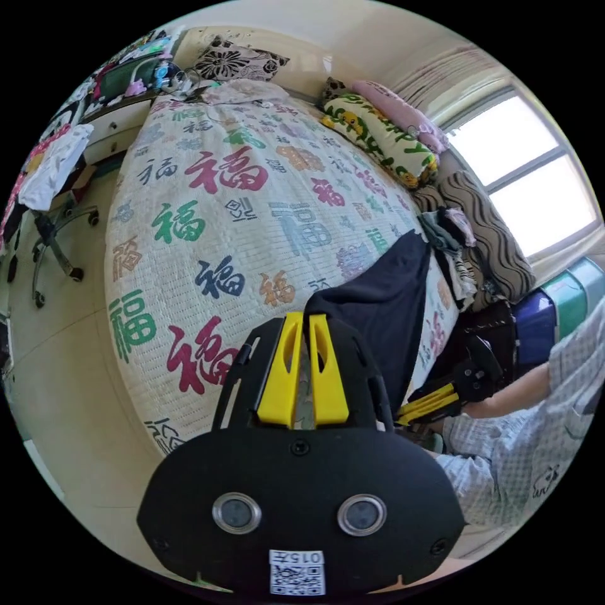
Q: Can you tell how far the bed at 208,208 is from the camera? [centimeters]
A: 25.5cm.
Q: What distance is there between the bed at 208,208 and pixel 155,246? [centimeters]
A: 11.2cm.
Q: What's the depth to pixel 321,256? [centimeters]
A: 34.0cm.
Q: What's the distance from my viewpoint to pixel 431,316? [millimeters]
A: 505mm.
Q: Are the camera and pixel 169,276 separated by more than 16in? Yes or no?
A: No.
